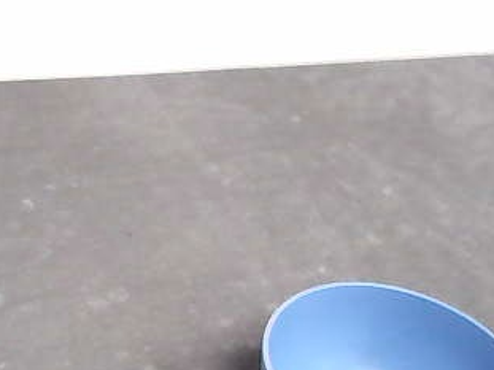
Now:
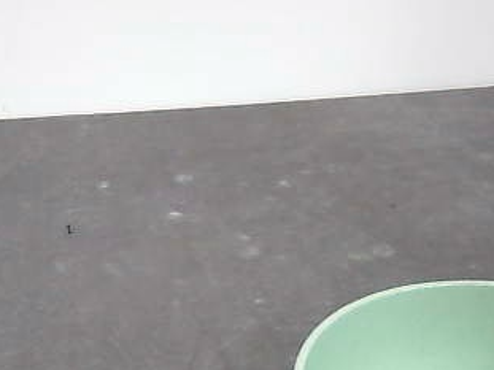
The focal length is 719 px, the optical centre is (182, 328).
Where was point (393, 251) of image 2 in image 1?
[126, 295]
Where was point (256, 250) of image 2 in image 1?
[1, 297]
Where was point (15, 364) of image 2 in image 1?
out of view
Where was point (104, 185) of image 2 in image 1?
out of view
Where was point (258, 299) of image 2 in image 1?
[1, 363]
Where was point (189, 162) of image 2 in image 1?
out of view
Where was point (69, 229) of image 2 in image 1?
out of view
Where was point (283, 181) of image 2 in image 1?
[27, 200]
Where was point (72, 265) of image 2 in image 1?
out of view
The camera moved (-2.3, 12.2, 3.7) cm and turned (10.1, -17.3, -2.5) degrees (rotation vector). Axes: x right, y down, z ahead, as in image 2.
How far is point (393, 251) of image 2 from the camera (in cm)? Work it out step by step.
Match in image 1: (126, 295)
Lens distortion: small
With the camera's turn undone = (126, 295) rotated by (-10.1, 17.3, 2.5) degrees = (346, 426)
Disparity in y = 426 − 251 = 175 px
Pixels from centre = 426 − 328 = 98 px
Depth = (focal length × move down − pixels from centre × move ahead) ÷ disparity = (719 × 12.2 − 98 × 3.7) ÷ 175 = (8771.8 − 362.6) ÷ 175 = 8409.2 ÷ 175 = 48.1 cm
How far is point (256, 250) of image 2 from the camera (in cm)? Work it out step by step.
Match in image 1: (1, 297)
Lens distortion: small
With the camera's turn undone = (1, 297) rotated by (-10.1, 17.3, 2.5) degrees = (221, 421)
Disparity in y = 421 − 250 = 171 px
Pixels from centre = 421 − 328 = 93 px
Depth = (focal length × move down − pixels from centre × move ahead) ÷ disparity = (719 × 12.2 − 93 × 3.7) ÷ 171 = (8771.8 − 344.1) ÷ 171 = 8427.7 ÷ 171 = 49.3 cm
